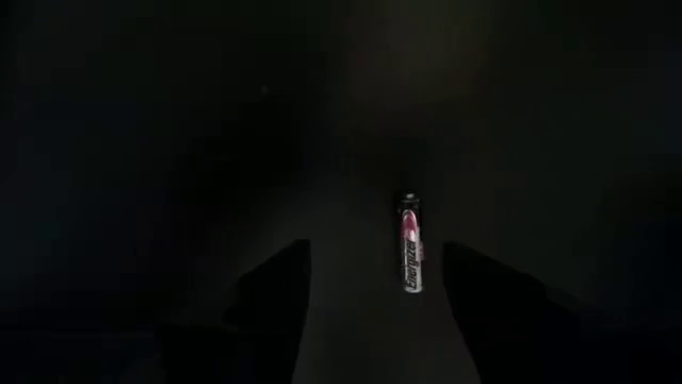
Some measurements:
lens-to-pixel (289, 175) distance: 13.3 cm
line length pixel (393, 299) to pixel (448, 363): 5.0 cm
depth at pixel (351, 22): 12.0 cm
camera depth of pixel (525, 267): 16.1 cm
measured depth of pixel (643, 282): 17.4 cm
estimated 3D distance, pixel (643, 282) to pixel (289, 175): 18.5 cm
